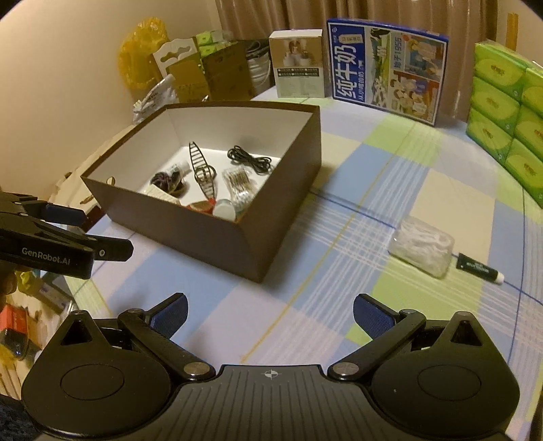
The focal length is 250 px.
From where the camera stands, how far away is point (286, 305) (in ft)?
0.96

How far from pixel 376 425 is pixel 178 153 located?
1.977ft

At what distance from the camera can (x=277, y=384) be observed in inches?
2.05

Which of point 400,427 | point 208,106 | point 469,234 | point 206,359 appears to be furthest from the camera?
point 208,106

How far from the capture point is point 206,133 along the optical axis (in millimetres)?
491

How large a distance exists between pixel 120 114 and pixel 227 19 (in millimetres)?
1095

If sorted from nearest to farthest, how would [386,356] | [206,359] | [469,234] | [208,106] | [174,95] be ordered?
1. [386,356]
2. [206,359]
3. [469,234]
4. [208,106]
5. [174,95]

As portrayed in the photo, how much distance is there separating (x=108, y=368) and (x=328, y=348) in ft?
0.81

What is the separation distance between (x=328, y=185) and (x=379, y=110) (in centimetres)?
32.3

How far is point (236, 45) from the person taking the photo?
112.7cm

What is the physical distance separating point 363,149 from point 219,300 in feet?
1.24

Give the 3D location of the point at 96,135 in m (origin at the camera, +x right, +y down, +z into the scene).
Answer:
(-1.175, -0.666, 1.309)

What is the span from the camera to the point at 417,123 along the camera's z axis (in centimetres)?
49.4

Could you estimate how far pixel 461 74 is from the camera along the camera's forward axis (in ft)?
2.88

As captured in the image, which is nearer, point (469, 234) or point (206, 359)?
point (206, 359)

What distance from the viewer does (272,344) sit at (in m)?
0.26

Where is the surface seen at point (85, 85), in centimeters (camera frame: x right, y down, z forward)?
(-115.8, -92.7, 104.6)

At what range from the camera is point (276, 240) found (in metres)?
0.33

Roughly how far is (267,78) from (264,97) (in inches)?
41.94

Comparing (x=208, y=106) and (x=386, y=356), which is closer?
(x=386, y=356)

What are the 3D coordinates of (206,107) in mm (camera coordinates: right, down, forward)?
(-125, -246, 433)

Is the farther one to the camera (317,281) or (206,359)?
(317,281)

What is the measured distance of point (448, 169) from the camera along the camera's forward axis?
0.39m
